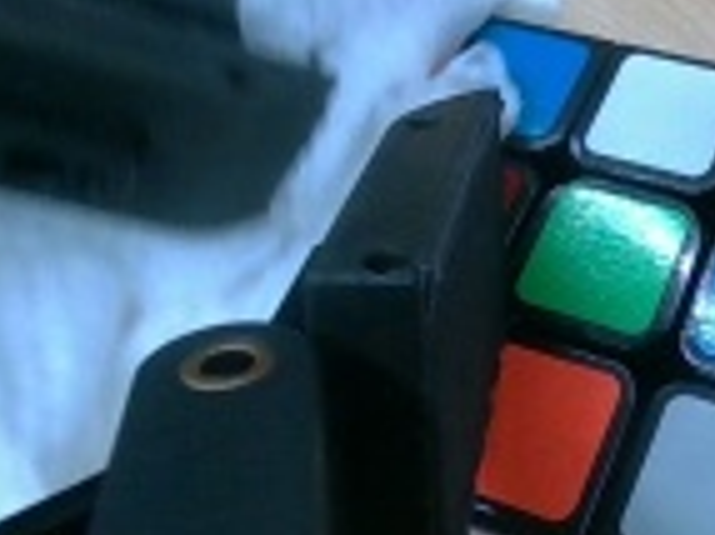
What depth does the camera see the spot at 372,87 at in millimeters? 110mm
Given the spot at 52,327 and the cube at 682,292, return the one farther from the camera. the spot at 52,327
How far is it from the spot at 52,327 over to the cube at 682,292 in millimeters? 66mm
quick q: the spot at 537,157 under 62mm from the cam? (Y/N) N
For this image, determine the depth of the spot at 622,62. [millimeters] 101mm
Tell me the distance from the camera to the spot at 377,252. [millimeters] 74mm
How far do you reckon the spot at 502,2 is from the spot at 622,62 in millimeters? 24mm
